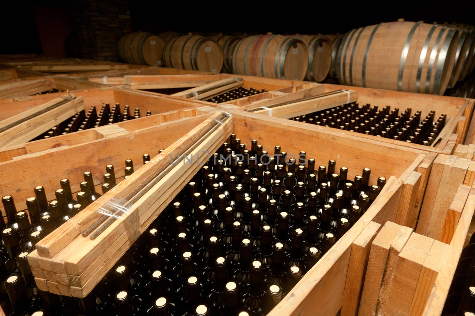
Prompt: Depth reading at the oak wine barrel seen at 399,57 in feet? A rough figure will do. Digits only.
Response: 9

Prompt: Give me the direct distance from the spot at 200,253 to the oak wine barrel seen at 399,57. In feet, please. A rough figure will do. Digits only.
Response: 8

Prompt: Please report the distance between the lens and the spot at 104,98. In feet, please. A rough figure will do. Digits only.
Response: 8

Prompt: Please tell me the depth of the spot at 429,111 as seen from the camera. In feet, please. A rough figure will do. Digits only.
Response: 7

Prompt: Depth comparison between the spot at 300,115 and the spot at 200,253: which is farther?
Response: spot at 300,115

Prompt: Please determine how far apart the spot at 429,111 and the spot at 300,115 are. In feet, please. A rough figure will do. Digits only.
Response: 3

